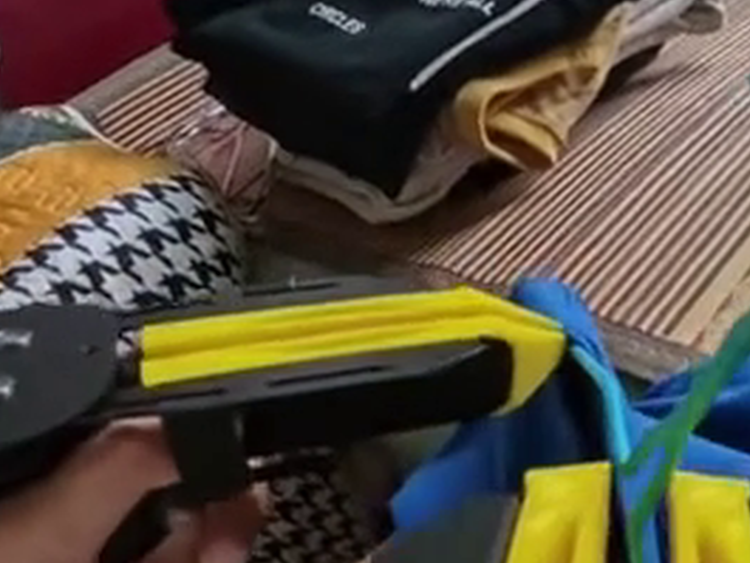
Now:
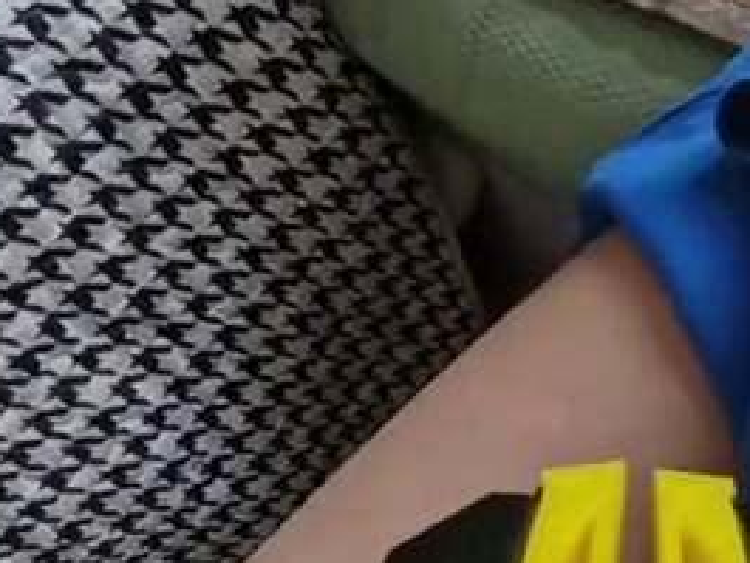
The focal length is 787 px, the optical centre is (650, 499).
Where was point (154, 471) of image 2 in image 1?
out of view
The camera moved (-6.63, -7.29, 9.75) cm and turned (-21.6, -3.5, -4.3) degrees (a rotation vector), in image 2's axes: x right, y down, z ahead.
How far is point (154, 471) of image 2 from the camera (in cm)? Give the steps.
Match in image 1: out of view, so can't triangulate
Depth by eye: about 57.6 cm
